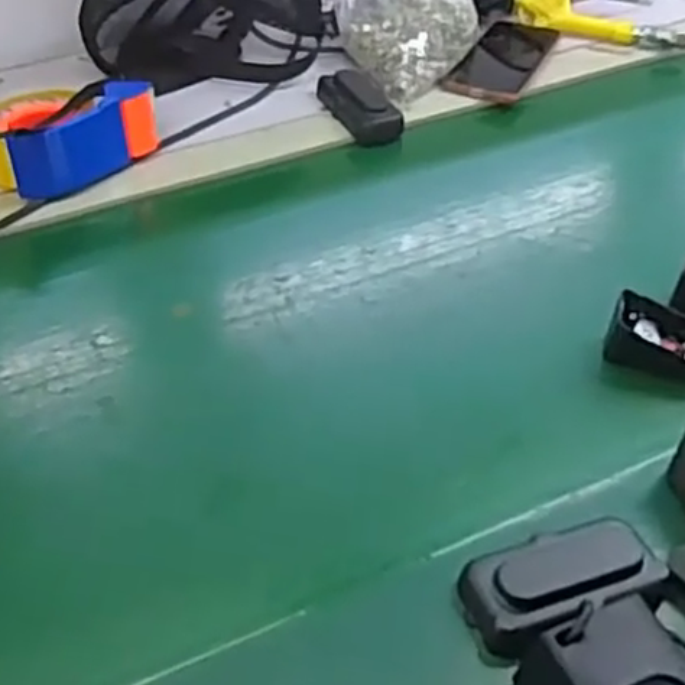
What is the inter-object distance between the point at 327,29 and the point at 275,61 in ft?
0.217

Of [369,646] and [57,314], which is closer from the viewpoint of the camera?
[369,646]

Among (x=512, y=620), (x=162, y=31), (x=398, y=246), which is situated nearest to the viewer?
(x=512, y=620)

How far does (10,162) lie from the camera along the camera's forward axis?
2.412 feet

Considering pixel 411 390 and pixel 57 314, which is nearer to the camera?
pixel 411 390

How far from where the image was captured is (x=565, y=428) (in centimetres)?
65.2

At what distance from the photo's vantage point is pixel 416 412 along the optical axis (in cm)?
64.7

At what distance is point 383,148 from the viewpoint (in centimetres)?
88.9

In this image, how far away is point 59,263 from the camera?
0.777 meters

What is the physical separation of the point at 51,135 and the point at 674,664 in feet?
1.912

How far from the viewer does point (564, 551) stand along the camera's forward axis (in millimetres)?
534

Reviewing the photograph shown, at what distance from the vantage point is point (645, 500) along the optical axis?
0.601 metres

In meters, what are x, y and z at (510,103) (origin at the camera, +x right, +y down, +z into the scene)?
(0.161, -0.238, 0.925)

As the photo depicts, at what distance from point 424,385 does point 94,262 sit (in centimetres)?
32.3

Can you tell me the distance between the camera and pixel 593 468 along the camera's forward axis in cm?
62.9

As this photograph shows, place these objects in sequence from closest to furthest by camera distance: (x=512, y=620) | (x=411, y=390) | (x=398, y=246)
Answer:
1. (x=512, y=620)
2. (x=411, y=390)
3. (x=398, y=246)

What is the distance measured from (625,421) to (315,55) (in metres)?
0.510

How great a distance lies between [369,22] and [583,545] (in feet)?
1.982

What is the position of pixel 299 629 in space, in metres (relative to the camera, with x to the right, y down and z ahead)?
(-0.026, 0.154, 0.528)

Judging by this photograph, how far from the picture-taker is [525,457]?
24.88 inches

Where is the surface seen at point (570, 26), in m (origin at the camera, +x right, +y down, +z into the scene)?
(0.244, -0.347, 1.027)

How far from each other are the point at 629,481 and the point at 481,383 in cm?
11.0

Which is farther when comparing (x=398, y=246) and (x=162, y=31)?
(x=162, y=31)
